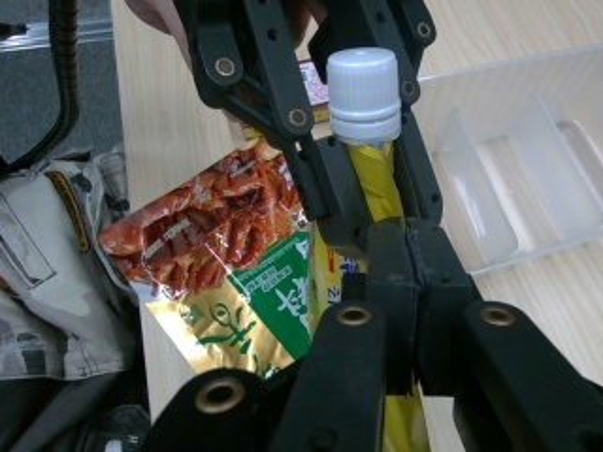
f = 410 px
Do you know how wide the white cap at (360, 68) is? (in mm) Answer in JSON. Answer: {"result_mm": 20}
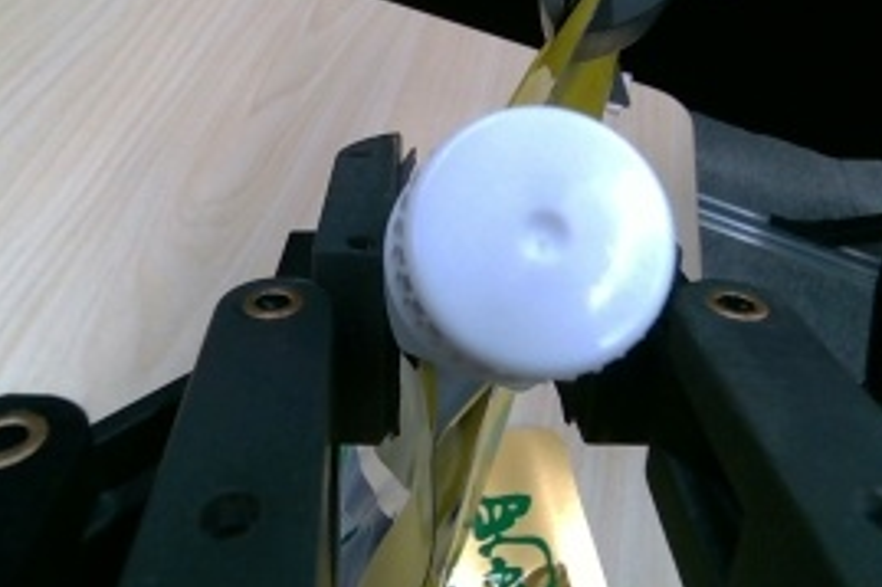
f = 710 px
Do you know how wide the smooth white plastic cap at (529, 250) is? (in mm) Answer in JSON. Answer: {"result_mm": 29}
